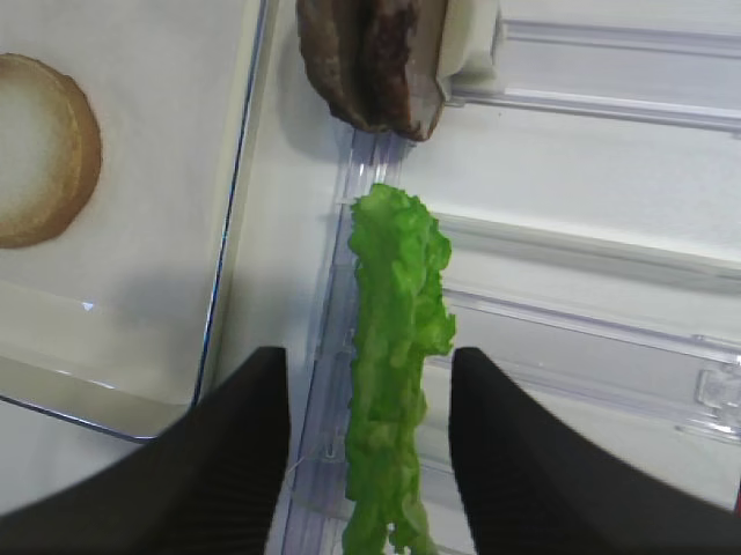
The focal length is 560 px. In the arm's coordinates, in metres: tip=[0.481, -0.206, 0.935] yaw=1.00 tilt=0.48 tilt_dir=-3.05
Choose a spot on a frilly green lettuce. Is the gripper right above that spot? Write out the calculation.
Frilly green lettuce: at (400, 348)
Where the gripper would land: (400, 356)
Offset right in the picture ≈ 0.000 m
Offset up in the picture ≈ 0.002 m
Picture right, in the arm's axes = (cos(yaw), sin(yaw)) = (cos(1.00), sin(1.00)) = (0.540, 0.841)
Picture up, in the arm's axes = (-sin(yaw), cos(yaw)) = (-0.841, 0.540)
Move = offset right × picture right + offset up × picture up = 0.000 × (0.540, 0.841) + 0.002 × (-0.841, 0.540) = (-0.002, 0.001) m
New position = tip + move = (0.481, -0.206) + (-0.002, 0.001) = (0.479, -0.205) m
Length of the move = √((-0.002)² + 0.001²) = 0.002 m
Lined up (within 0.02 m)? 0.002 < 0.02, so yes
